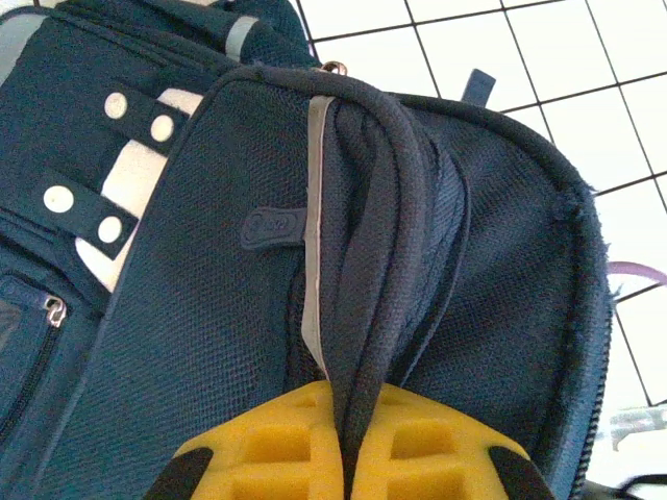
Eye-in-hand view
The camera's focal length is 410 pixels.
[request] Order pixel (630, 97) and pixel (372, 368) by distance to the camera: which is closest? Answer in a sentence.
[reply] For pixel (630, 97) versus pixel (372, 368), closer to the camera is pixel (372, 368).
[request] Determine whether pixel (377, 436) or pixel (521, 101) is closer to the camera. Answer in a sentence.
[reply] Weighing pixel (377, 436) against pixel (521, 101) for camera distance, the nearer is pixel (377, 436).
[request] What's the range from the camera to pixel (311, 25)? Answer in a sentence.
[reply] The depth at pixel (311, 25) is 13.9 inches.
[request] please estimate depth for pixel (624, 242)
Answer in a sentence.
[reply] Pixel (624, 242) appears at a camera distance of 15.4 inches.
